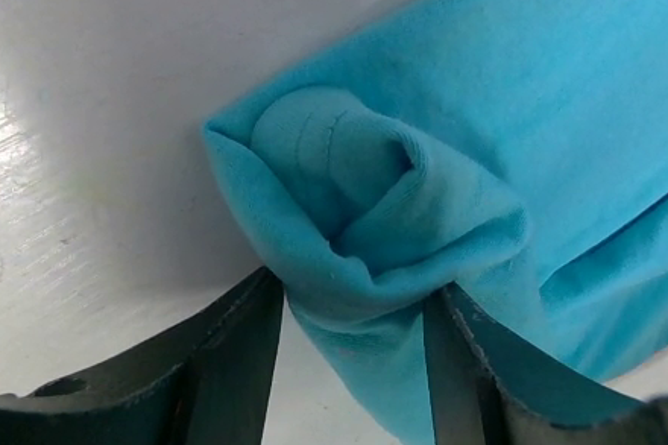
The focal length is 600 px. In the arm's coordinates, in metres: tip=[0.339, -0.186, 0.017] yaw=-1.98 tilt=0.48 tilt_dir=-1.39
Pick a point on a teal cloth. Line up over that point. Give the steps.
Teal cloth: at (603, 132)
Spot straight below the gripper: (349, 279)
Error right in the image ≈ 0.077 m
Error up in the image ≈ 0.024 m
Image right, in the arm's axes = (cos(yaw), sin(yaw)) = (cos(-1.98), sin(-1.98)) = (-0.398, -0.917)
Image up, in the arm's axes = (-sin(yaw), cos(yaw)) = (0.917, -0.398)
Move = error right × image right + error up × image up = 0.077 × (-0.398, -0.917) + 0.024 × (0.917, -0.398) = (-0.009, -0.080) m
New position = tip + move = (0.339, -0.186) + (-0.009, -0.080) = (0.330, -0.266) m
Length of the move = √((-0.009)² + (-0.080)²) = 0.081 m
Already lined up (within 0.02 m)? 0.081 ≥ 0.02, so no
